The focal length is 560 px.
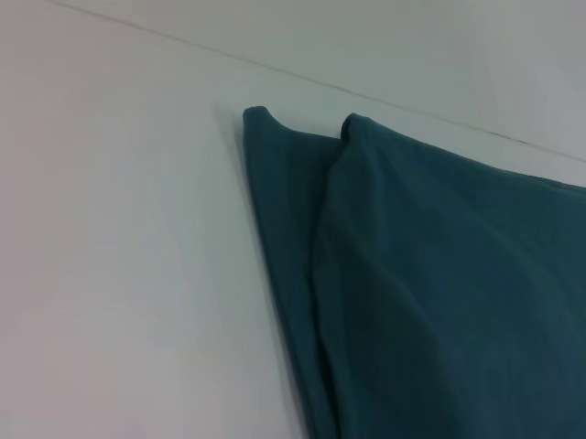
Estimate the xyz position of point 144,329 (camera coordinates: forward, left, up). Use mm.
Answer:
(210, 53, -40)

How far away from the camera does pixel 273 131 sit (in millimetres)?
310

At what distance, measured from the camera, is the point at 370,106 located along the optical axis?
38.4cm

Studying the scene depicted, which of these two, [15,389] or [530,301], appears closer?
[15,389]

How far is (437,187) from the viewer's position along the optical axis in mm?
352

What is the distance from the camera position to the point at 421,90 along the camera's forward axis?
0.433 m

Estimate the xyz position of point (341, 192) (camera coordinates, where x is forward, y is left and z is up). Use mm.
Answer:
(303, -30, 17)

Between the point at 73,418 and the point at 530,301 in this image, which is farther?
the point at 530,301

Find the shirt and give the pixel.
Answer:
[439, 293]

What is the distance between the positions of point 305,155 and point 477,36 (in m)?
0.339

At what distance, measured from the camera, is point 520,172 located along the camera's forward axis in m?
0.423

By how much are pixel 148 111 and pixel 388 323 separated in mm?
157

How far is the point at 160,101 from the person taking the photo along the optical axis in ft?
0.957

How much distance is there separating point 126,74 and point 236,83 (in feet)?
0.217

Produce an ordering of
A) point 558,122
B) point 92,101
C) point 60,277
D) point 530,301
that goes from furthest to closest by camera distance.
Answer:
point 558,122 > point 530,301 > point 92,101 > point 60,277

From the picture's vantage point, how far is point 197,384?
20.6 centimetres

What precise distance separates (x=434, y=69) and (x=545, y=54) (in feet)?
0.749

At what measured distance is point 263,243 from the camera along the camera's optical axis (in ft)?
0.861
